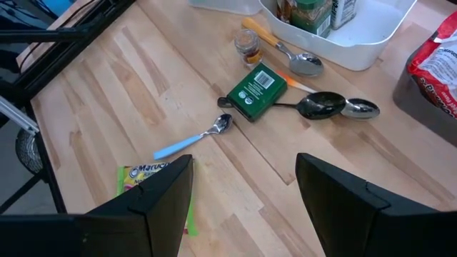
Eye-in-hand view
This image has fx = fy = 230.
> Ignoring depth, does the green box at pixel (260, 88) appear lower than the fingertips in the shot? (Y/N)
N
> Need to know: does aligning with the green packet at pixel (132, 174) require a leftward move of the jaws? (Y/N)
Y
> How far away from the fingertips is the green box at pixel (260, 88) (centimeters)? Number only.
26.8
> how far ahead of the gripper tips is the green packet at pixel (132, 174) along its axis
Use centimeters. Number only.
23.9
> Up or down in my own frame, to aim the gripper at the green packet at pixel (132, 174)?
down
